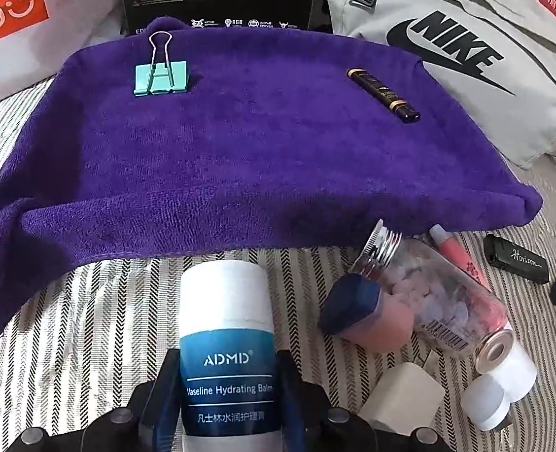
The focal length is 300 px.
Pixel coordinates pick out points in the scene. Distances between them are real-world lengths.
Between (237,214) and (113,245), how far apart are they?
0.195ft

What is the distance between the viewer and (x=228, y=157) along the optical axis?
177mm

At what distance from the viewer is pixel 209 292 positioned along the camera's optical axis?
0.328ft

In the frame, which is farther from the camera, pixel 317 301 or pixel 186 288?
pixel 317 301

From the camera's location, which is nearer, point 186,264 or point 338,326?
point 338,326

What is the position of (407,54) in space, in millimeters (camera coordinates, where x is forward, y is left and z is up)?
(264, -143, 186)

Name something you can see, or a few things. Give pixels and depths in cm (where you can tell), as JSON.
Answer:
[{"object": "striped bed cover", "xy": [95, 333], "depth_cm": 11.3}, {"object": "white Miniso bag", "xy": [2, 3]}, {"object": "white block", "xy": [405, 399], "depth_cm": 9.5}, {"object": "purple towel", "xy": [233, 156], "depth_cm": 17.9}, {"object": "silver cap", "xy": [381, 246], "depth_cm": 12.8}, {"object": "white balm stick", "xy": [227, 333], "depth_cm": 9.1}]

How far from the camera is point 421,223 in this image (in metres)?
0.160

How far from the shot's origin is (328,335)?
0.131 m

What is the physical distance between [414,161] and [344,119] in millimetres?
61

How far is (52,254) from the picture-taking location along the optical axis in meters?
0.114

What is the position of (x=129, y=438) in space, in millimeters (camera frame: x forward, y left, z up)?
(54, 36, -52)

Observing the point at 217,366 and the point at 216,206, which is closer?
the point at 217,366

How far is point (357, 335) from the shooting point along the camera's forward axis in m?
0.116

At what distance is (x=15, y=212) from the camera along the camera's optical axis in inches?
3.83

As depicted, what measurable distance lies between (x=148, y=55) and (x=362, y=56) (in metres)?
0.203

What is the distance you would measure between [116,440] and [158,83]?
9.27 inches

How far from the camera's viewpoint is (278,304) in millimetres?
136
